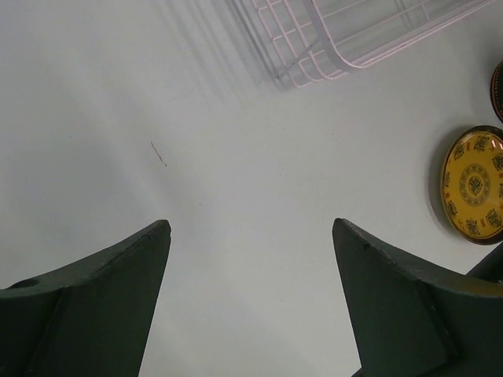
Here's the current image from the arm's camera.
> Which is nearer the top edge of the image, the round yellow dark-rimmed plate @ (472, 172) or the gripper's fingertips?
the round yellow dark-rimmed plate @ (472, 172)
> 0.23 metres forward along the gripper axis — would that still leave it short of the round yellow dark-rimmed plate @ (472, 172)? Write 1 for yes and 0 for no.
0
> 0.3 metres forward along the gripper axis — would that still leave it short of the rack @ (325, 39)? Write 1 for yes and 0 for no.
0
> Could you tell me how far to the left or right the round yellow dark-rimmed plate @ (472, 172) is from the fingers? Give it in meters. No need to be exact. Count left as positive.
-0.28
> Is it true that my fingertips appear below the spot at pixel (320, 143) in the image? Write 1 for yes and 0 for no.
1
